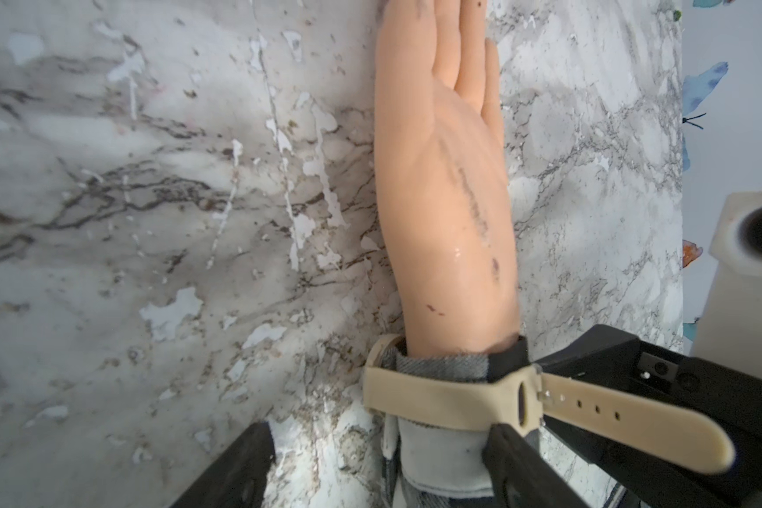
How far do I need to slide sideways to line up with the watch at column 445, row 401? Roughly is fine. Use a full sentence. To be in line with the watch at column 445, row 401, the fingertips should slide 2 centimetres to the right.
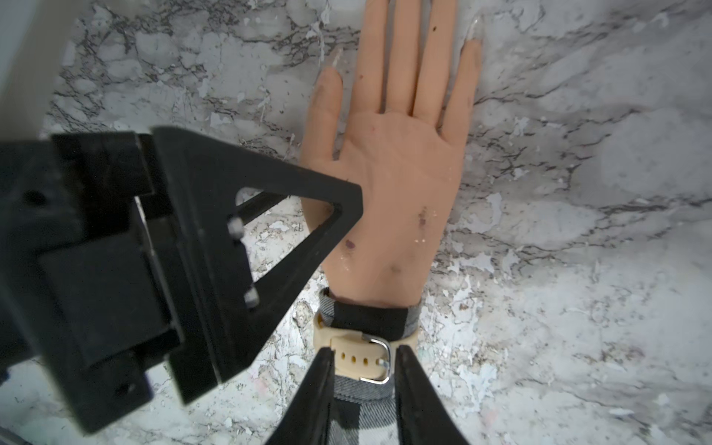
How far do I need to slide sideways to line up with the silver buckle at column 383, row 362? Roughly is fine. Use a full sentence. To be in line with the silver buckle at column 383, row 362, the fingertips should slide 1 centimetre to the right.
